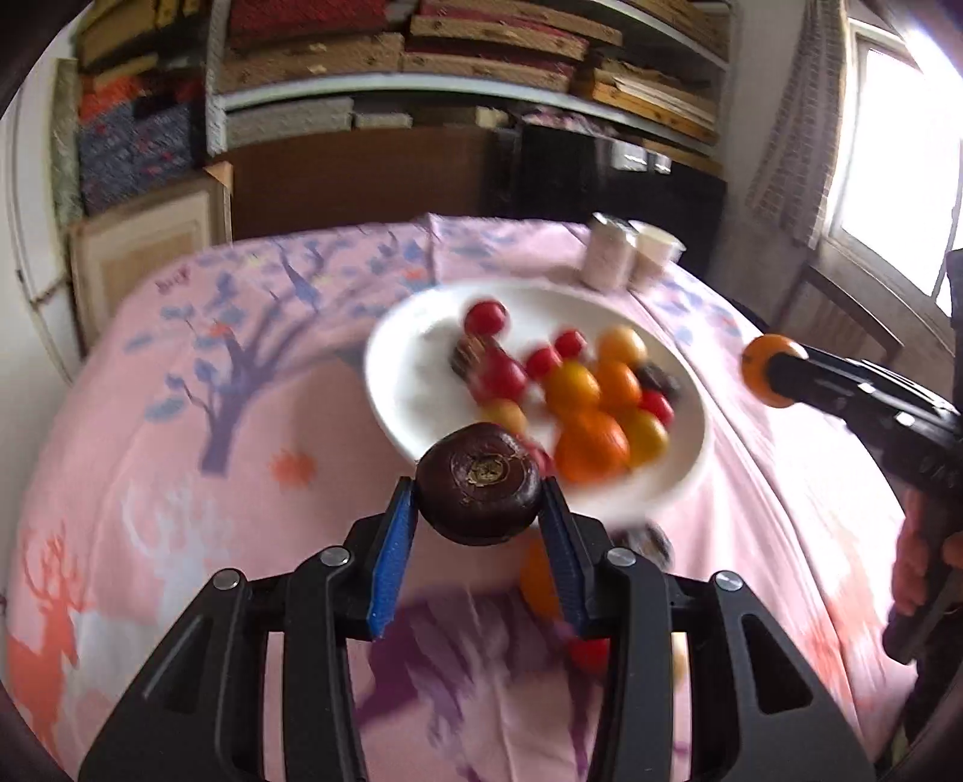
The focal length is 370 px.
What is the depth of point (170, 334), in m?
0.289
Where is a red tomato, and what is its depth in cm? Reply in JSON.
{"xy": [593, 653], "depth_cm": 13.1}
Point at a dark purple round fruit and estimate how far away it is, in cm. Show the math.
Location: (480, 491)
Endpoints: (427, 522), (529, 453)
Size in pixels = sqrt((529 - 427)^2 + (522 - 453)^2) = 123 px
Physical size: about 3.9 cm
Depth = focal length * physical size / size in pixels = 370 * 3.9 / 123 = 11.7 cm
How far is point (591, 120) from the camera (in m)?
1.047
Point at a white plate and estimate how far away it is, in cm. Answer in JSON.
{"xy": [410, 337], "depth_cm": 28.6}
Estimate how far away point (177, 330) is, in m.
0.295
